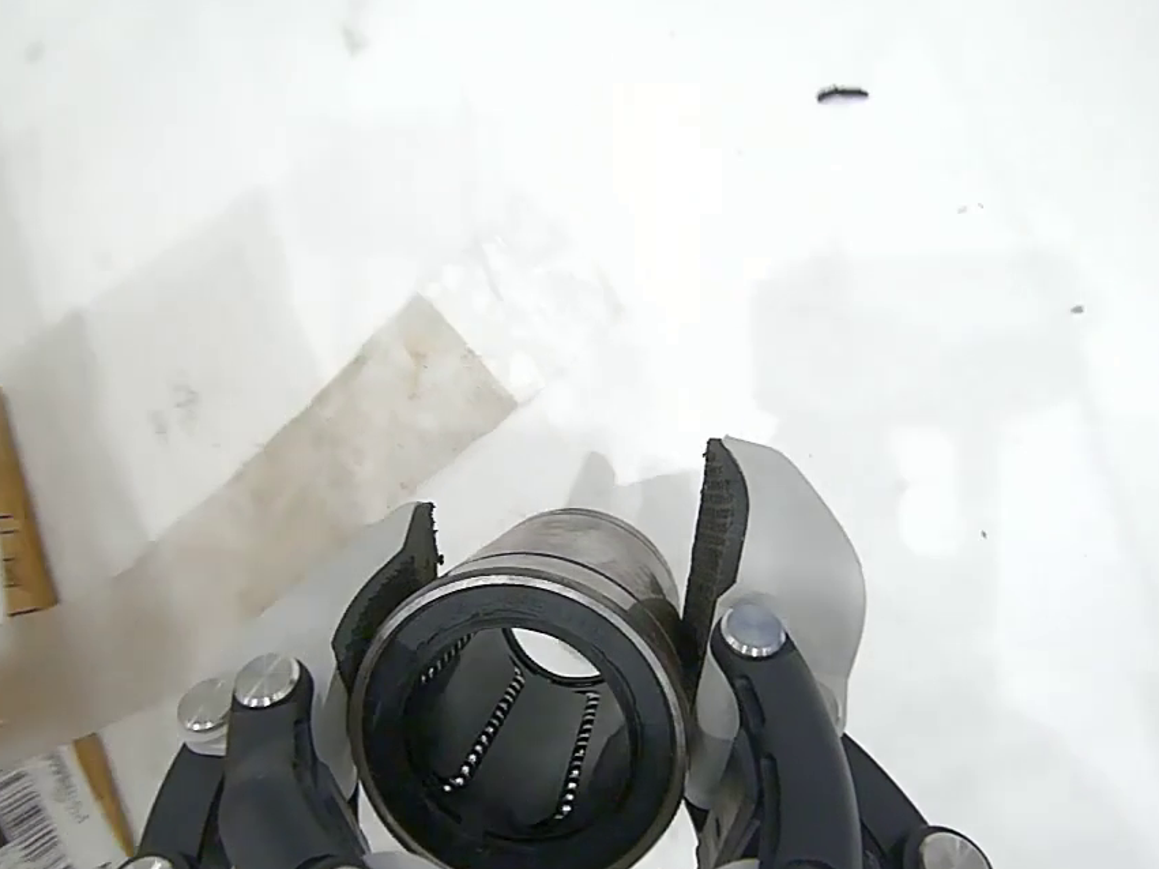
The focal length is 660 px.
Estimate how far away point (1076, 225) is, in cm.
14.3
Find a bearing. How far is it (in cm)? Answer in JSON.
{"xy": [519, 730], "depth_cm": 11.1}
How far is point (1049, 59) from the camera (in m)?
0.143
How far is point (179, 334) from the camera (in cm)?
22.6
